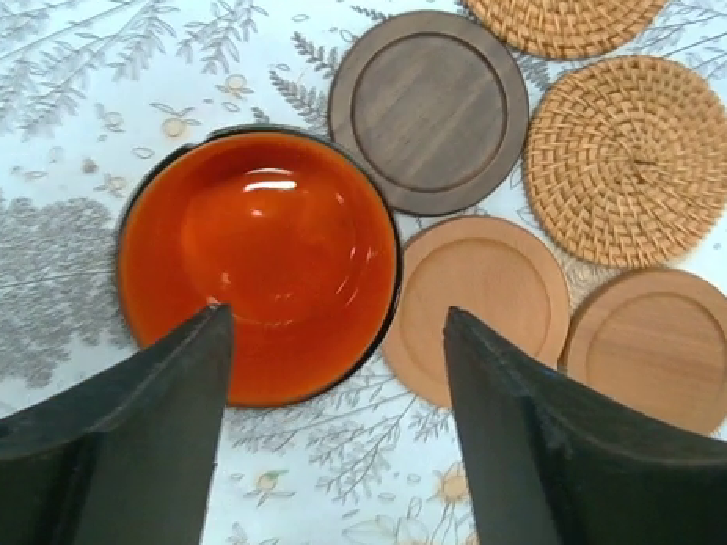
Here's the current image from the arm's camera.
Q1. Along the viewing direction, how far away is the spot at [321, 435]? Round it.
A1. 11 in

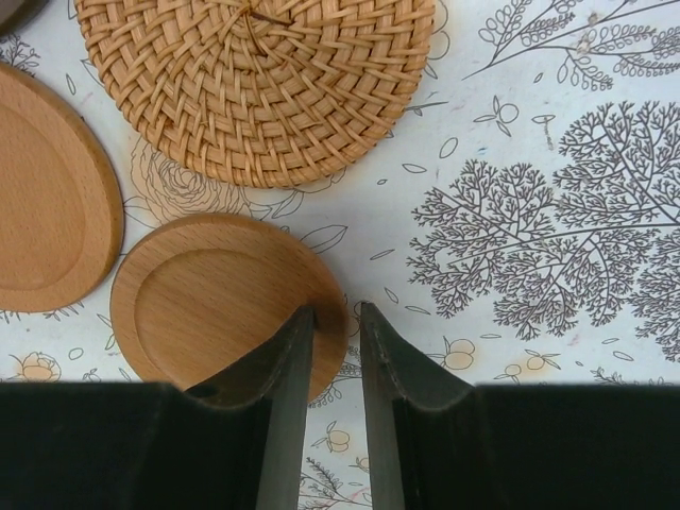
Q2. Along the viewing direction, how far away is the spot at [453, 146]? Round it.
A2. 5 in

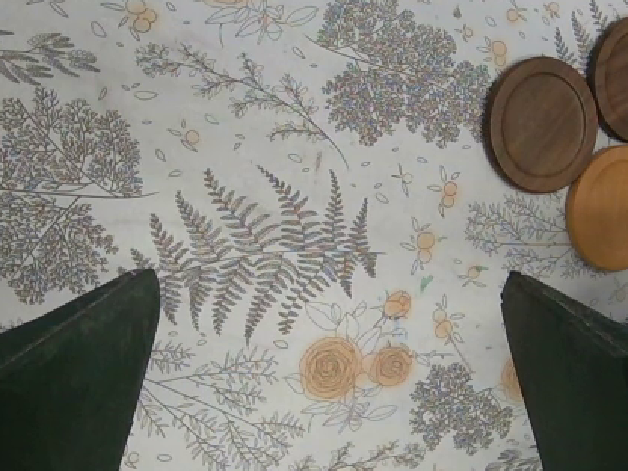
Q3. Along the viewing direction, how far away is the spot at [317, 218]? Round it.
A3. 14 in

